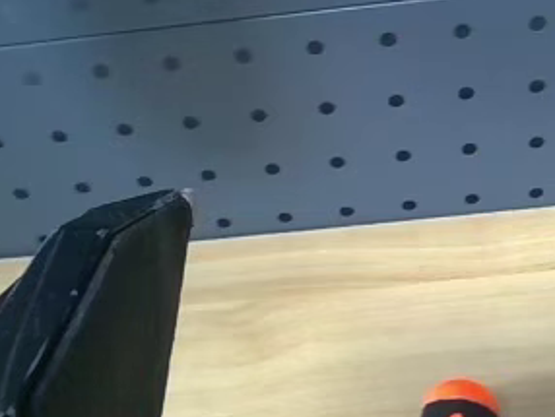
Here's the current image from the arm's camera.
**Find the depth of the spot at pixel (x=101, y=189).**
0.322 m

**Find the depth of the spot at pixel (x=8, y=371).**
0.068 m

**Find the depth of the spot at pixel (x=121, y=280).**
0.081 m

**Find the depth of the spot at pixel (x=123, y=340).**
0.081 m

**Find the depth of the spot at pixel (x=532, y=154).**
0.290 m

